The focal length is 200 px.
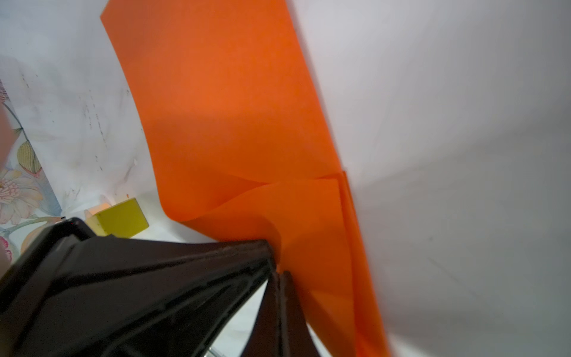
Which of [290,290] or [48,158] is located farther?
[48,158]

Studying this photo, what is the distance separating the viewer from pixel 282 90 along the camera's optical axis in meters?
0.070

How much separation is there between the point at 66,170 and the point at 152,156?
0.910 feet

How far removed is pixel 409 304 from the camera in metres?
0.073

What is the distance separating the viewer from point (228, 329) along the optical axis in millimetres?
163

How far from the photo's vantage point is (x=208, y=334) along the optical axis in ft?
0.292

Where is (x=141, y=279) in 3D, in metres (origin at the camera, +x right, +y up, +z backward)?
(-0.050, -0.038, -0.073)

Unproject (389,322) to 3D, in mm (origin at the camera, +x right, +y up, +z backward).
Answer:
(45, -58, -80)

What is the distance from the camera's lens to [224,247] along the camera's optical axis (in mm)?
91

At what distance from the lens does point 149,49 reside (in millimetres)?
101

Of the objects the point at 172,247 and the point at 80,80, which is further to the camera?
the point at 80,80

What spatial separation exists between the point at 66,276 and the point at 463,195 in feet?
0.430

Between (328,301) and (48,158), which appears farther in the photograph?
(48,158)

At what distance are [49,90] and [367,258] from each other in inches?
13.40

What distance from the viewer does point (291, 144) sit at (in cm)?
7.6

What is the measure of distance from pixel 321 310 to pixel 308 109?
0.265 ft

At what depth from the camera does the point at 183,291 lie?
73mm

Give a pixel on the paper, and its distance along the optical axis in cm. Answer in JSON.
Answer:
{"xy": [231, 107], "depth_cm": 8.4}
